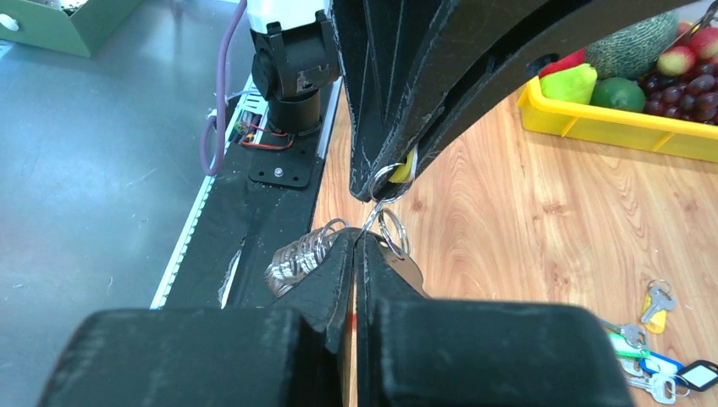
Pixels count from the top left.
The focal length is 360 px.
> How far do the fingertips need to slide left or right to match up with the yellow-tagged key at column 405, row 168 (metres)? Use a full sentence.
For the fingers to line up with the yellow-tagged key at column 405, row 168, the hand should shift 0.024 metres right.
> how far in front of the tool tip is the yellow-tagged key at column 405, row 168, along the approach
I need it in metres. Use a full sentence.
Looking down the gripper's axis, the fingertips are behind the yellow-tagged key at column 405, row 168 by 0.009 metres.
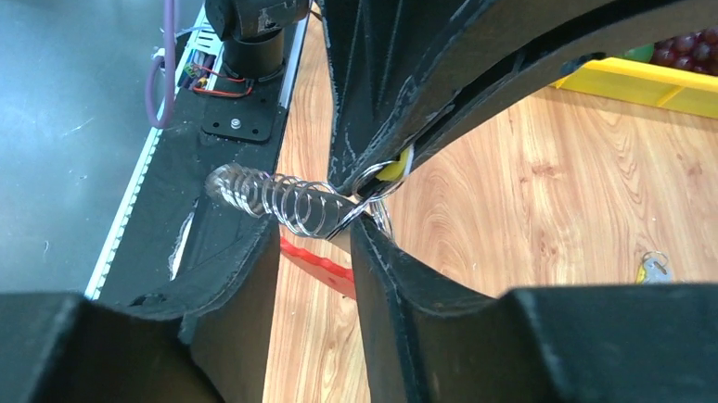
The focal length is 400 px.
> How far do the fingertips need to slide left or right to match up with the coil at column 275, row 197 (metres)? Use a full sentence.
For the fingers to line up with the coil at column 275, row 197, the hand should shift 0.012 metres left.
> how far in front of the tool tip is the coil at column 275, row 197, along the approach
I need it in metres. Use a full sentence.
Looking down the gripper's axis, the fingertips are behind the coil at column 275, row 197 by 0.015 metres.
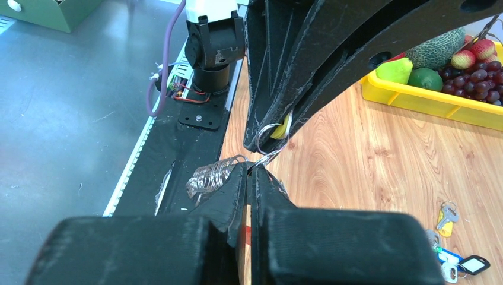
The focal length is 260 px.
> How far do the fingertips need to slide left or right to match up with the yellow tag at column 279, row 129 (metres)? Use a full sentence.
For the fingers to line up with the yellow tag at column 279, row 129, the hand should shift 0.021 metres right.
> how far in front of the tool tip is the yellow tag at column 279, row 129, along the approach
I need it in metres. Use a full sentence.
Looking down the gripper's axis, the fingertips are behind the yellow tag at column 279, row 129 by 0.005 metres.
